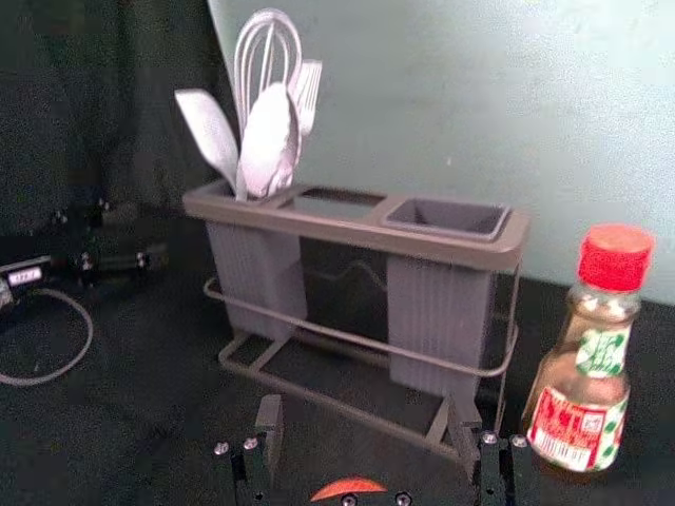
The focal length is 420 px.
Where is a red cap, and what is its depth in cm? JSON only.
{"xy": [615, 250], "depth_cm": 20.2}
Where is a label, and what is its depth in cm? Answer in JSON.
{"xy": [577, 436], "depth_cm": 25.3}
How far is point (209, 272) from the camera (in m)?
0.522
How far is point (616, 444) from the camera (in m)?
0.258
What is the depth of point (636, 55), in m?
0.566
